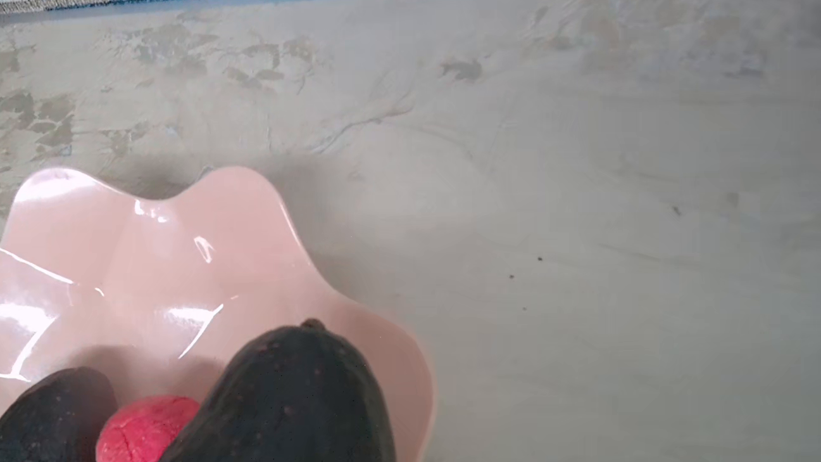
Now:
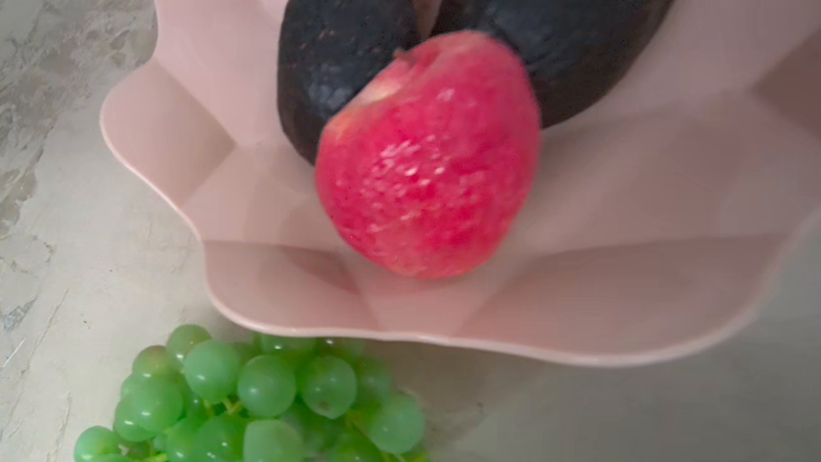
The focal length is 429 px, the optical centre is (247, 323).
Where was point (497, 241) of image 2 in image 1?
out of view
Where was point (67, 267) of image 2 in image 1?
out of view
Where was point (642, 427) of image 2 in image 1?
out of view
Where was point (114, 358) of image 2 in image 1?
out of view
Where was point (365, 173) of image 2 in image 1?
out of view
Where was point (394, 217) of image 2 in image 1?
out of view
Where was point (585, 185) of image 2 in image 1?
out of view
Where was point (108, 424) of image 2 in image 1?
out of view
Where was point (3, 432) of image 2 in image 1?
out of view
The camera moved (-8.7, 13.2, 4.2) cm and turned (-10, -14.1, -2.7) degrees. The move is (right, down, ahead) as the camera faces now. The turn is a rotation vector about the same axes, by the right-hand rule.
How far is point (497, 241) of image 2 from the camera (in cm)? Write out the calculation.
Match in image 1: out of view, so can't triangulate
Estimated depth ≈ 11.4 cm
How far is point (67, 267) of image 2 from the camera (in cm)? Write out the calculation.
Match in image 1: out of view, so can't triangulate
Estimated depth ≈ 25.4 cm
